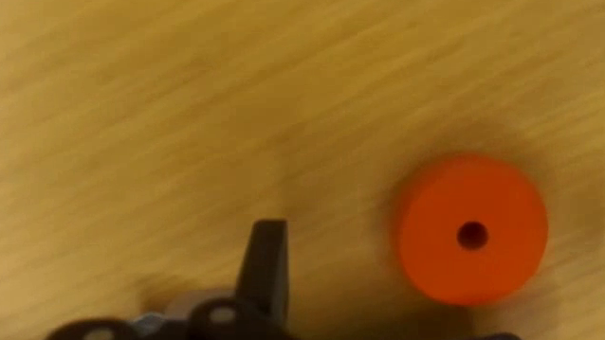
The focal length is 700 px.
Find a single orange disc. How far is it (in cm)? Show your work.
Location: (438, 249)
Edge pixels: (390, 229), (548, 229)
Span in the image = 548 − 390 = 158 px
Actual span ≈ 3.8 cm
Depth = focal length × actual span / span in the image = 700 × 3.8 / 158 = 16.8 cm
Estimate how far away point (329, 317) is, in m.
0.179
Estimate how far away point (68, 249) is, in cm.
16.8
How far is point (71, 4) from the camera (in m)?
0.152
